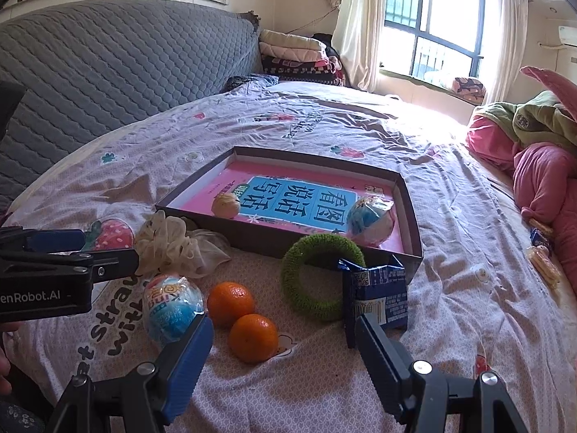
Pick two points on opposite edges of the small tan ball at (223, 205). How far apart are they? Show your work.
Actual size ≈ 3.5 cm
Endpoints: (211, 205), (240, 205)
Size in pixels = 240 - 211 = 29 px
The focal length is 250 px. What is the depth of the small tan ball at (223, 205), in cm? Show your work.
Depth = focal length × actual size / size in pixels = 250 × 3.5 / 29 = 30.2 cm
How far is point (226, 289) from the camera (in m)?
0.198
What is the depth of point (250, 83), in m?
0.926
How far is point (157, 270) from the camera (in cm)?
19.6
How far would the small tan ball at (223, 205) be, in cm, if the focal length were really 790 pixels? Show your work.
Depth = focal length × actual size / size in pixels = 790 × 3.5 / 29 = 95.3 cm
